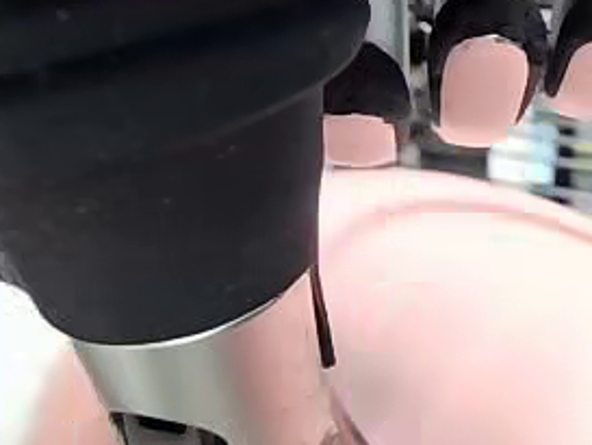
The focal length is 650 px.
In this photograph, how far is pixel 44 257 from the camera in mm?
60

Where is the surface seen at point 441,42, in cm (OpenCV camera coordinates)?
(2.6, -3.2, 11.4)

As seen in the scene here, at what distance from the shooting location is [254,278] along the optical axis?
64mm

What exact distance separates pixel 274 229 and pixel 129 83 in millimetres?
19

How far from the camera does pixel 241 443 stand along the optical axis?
7.2 centimetres

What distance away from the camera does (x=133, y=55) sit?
0.049m

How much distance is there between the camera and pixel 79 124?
1.95 inches

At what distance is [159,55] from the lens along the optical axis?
5.0 centimetres

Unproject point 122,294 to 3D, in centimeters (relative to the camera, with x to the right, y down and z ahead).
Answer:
(-1.5, 0.6, 6.2)

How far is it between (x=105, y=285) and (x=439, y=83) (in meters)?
0.077

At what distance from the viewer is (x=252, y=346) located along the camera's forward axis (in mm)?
67

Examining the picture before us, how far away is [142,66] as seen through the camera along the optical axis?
4.9 cm

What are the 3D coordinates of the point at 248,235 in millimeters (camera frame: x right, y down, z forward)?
(-4, 1, 61)

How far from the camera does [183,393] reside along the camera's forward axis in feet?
0.223

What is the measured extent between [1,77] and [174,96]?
0.011 meters
